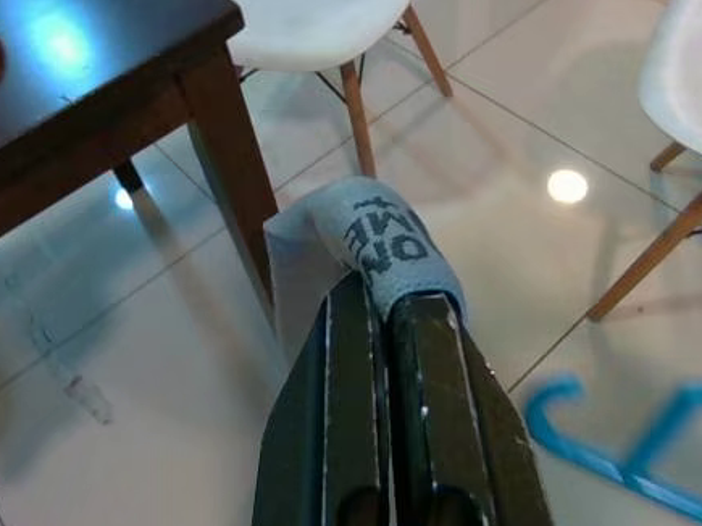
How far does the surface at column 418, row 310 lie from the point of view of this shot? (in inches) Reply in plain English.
The camera sees the surface at column 418, row 310 at a depth of 3.4in.

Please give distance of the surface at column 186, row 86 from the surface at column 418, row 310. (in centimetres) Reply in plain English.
The segment joining the surface at column 186, row 86 and the surface at column 418, row 310 has a length of 39.2cm.

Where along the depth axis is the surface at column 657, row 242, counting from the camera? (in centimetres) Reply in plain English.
The z-distance from the camera to the surface at column 657, row 242 is 88.6cm.

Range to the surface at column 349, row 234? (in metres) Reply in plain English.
The camera sees the surface at column 349, row 234 at a depth of 0.105m.

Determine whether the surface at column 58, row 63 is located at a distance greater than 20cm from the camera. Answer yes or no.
Yes.

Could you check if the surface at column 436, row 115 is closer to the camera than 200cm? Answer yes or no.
Yes.

